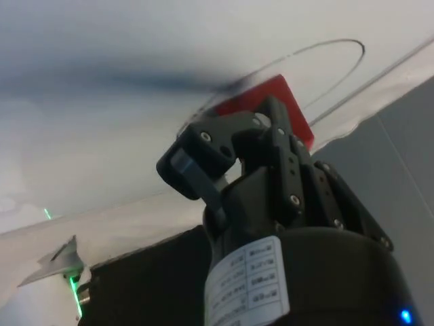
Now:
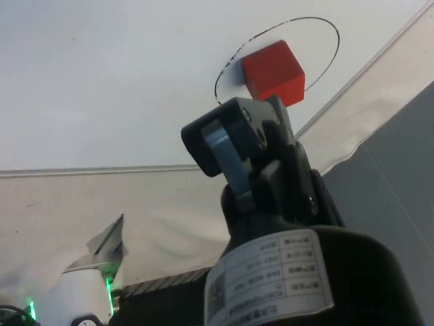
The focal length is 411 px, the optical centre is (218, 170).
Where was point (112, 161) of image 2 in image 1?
[41, 220]
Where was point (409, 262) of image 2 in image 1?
[396, 205]
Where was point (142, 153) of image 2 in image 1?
[83, 204]
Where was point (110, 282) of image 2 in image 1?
[75, 280]
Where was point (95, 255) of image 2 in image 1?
[51, 261]
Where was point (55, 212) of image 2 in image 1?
out of view
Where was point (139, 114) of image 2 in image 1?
[64, 185]
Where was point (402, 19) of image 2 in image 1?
out of view
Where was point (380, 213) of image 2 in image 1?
[369, 154]
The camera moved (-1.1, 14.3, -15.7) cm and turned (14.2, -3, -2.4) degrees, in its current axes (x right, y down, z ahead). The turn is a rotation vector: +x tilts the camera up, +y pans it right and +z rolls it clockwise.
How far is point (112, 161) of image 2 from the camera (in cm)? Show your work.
In image 1: (41, 220)
Lens distortion: small
With the camera's turn undone = (41, 220) rotated by (-14.2, 3, 2.4) degrees = (52, 319)
Shift in y = 319 - 161 = 158 px
Pixels from centre = 319 - 170 = 149 px
Depth = (focal length · move down - pixels from centre · move ahead) / shift = (411 · 14.3 - 149 · (-15.7)) / 158 = (5877.3 - (-2339.3)) / 158 = 8216.6 / 158 = 52.0 cm
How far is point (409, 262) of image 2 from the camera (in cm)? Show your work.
In image 1: (396, 205)
Lens distortion: small
With the camera's turn undone = (396, 205) rotated by (-14.2, 3, 2.4) degrees = (429, 323)
Shift in y = 323 - 262 = 61 px
Pixels from centre = 323 - 170 = 153 px
Depth = (focal length · move down - pixels from centre · move ahead) / shift = (411 · 14.3 - 153 · (-15.7)) / 61 = (5877.3 - (-2402.1)) / 61 = 8279.4 / 61 = 135.7 cm
